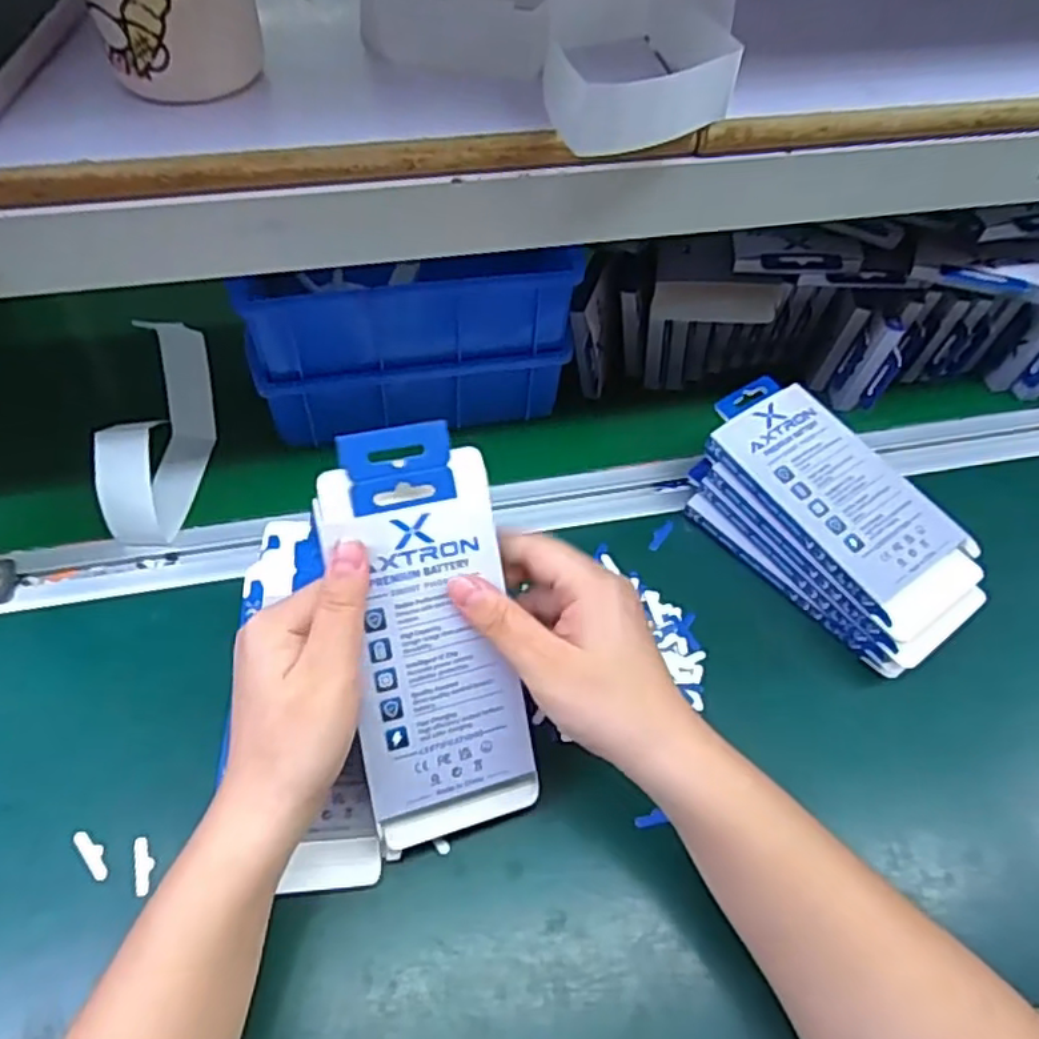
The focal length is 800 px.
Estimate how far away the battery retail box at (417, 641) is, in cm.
36.2
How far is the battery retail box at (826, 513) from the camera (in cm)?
46.6
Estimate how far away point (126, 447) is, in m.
0.46
